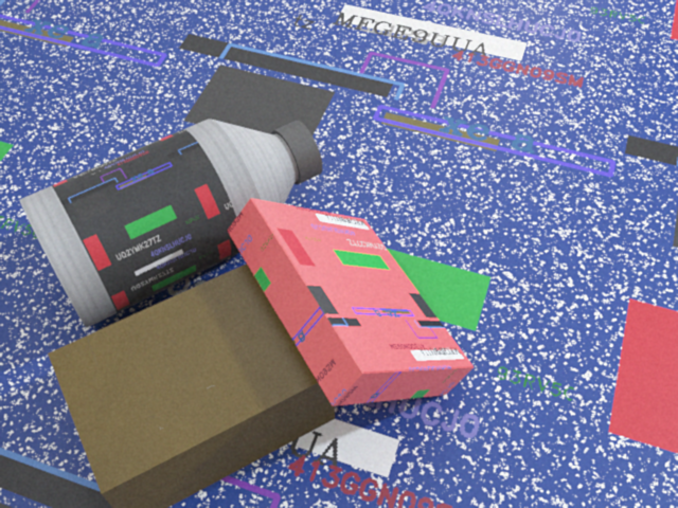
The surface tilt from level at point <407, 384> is 90 degrees.
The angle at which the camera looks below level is 55 degrees.
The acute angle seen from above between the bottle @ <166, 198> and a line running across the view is 32 degrees.
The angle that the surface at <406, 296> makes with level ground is 42 degrees.
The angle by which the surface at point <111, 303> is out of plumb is 5 degrees.
